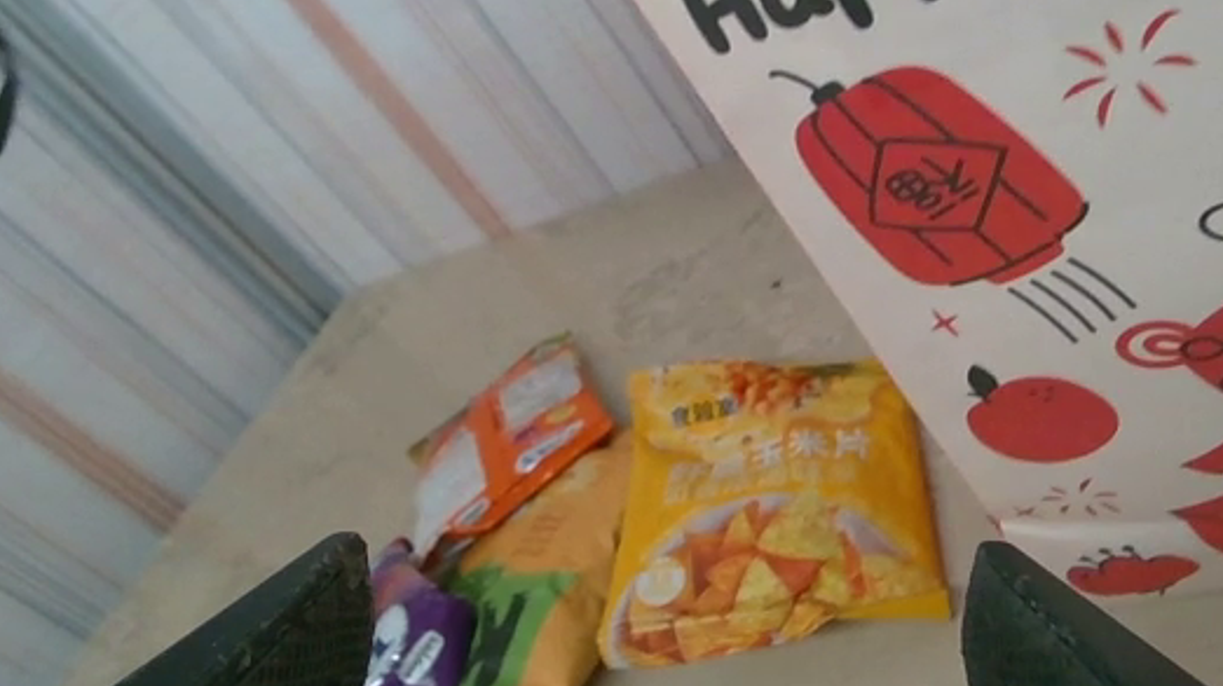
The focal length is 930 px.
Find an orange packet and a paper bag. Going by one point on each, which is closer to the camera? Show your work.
Orange packet: pixel (540, 415), depth: about 52.6 cm
Paper bag: pixel (1050, 33), depth: about 16.6 cm
Compare the depths: 16.6 < 52.6
Closer: paper bag
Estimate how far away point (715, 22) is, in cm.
18.5
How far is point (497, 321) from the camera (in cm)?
72.8
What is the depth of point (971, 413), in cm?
24.8
